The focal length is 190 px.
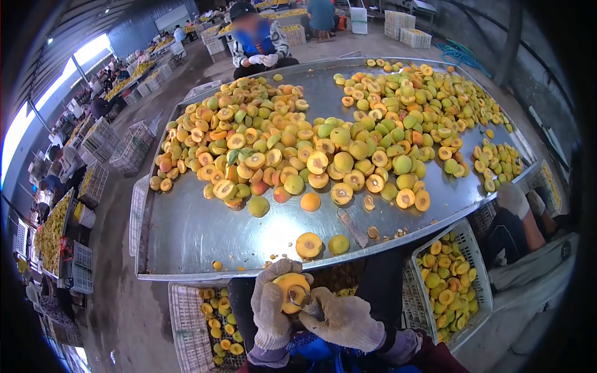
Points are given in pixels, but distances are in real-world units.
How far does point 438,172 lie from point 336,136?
17.75 inches

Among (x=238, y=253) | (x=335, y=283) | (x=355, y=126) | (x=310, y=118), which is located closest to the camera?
(x=238, y=253)

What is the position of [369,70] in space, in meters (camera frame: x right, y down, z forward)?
(0.493, -0.732, 0.990)

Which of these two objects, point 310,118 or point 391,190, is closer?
point 391,190

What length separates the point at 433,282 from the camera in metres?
0.54

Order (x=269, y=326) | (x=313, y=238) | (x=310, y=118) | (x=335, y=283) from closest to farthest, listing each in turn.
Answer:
1. (x=269, y=326)
2. (x=313, y=238)
3. (x=335, y=283)
4. (x=310, y=118)

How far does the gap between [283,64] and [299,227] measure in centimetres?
121.2

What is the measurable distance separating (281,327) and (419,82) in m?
1.10

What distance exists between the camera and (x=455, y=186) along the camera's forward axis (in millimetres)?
545

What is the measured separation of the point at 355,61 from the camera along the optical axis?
3.343 feet

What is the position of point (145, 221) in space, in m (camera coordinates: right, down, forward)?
(-0.650, 0.161, 0.649)

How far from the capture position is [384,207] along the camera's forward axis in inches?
22.10

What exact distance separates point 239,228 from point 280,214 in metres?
0.14

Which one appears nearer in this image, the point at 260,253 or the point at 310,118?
the point at 260,253

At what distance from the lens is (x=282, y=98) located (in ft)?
2.77

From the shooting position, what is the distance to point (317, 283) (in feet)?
2.54

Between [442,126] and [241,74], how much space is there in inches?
51.95

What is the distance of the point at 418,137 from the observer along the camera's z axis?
61.9 centimetres

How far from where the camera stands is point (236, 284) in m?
0.45

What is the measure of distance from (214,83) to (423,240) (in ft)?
6.26

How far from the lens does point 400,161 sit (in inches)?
21.14

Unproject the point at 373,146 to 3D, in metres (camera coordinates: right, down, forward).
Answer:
(0.276, -0.130, 0.602)

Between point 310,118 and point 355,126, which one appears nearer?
point 355,126
